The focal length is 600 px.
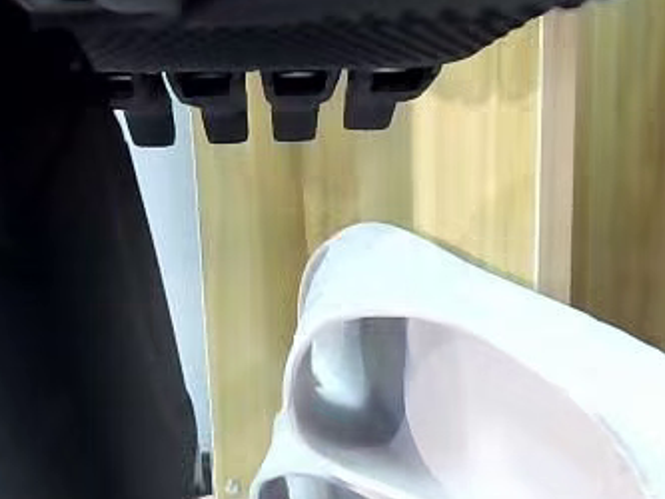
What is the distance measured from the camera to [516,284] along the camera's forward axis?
0.22 meters

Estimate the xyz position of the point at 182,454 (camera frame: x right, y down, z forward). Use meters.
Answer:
(-0.018, 0.024, 0.071)

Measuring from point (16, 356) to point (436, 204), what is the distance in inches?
9.16

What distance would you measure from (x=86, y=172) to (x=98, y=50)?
0.064 ft

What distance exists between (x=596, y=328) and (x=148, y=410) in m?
0.16

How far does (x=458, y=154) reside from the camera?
9.93 inches

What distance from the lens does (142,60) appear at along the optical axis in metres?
0.07

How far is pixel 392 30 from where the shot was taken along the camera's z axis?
6.8cm

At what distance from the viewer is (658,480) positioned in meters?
0.16

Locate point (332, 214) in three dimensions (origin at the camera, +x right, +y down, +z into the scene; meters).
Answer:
(-0.001, -0.022, 0.381)

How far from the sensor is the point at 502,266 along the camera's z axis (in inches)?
9.20

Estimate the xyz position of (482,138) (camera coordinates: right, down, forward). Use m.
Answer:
(0.055, -0.042, 0.239)

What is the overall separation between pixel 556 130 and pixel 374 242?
0.08m

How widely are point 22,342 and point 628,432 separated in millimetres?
158

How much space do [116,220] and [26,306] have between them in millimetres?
12

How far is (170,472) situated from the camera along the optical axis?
6.4 cm

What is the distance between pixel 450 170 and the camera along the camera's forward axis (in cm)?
25.8

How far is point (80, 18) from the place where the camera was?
0.05m
